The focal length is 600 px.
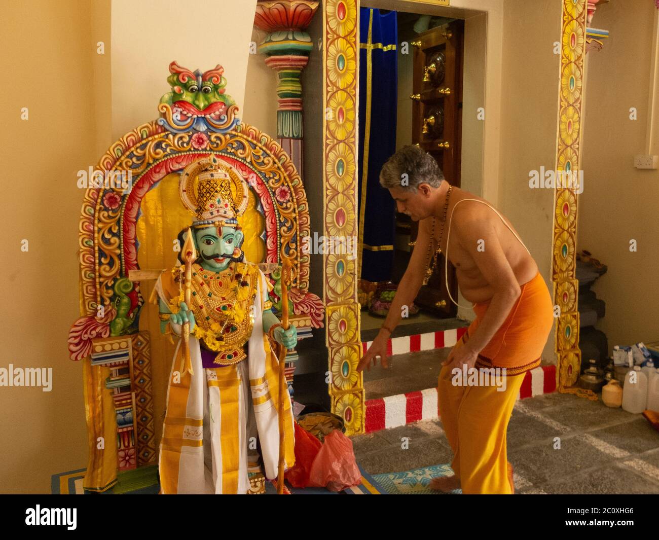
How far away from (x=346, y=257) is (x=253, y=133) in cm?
109

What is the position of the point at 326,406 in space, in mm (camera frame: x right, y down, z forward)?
(-21, 889, 3898)

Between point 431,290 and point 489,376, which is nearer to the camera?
point 489,376

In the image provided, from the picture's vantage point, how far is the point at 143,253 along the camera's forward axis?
3.06 meters

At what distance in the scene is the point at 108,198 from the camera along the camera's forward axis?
9.46 ft

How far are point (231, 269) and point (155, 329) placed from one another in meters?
0.70

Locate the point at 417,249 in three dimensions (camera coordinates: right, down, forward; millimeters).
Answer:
(462, -106, 3150)

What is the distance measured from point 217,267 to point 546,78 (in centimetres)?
309

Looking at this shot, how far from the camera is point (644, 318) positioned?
5109 mm

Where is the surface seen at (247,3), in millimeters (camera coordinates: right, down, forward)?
(-440, -1423, 3203)

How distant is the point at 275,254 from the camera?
3236 mm

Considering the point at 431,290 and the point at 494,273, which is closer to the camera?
the point at 494,273

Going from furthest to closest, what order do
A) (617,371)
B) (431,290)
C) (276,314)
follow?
(431,290) → (617,371) → (276,314)

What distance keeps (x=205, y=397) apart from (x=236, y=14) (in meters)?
1.98

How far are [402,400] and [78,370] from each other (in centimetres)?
208

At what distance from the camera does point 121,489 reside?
3.04 meters

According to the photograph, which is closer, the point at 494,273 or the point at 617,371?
the point at 494,273

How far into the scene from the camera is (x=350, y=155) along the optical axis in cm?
375

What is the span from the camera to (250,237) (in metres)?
3.22

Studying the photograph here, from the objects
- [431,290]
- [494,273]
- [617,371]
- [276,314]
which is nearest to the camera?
[494,273]

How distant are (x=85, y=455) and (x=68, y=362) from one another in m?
0.58
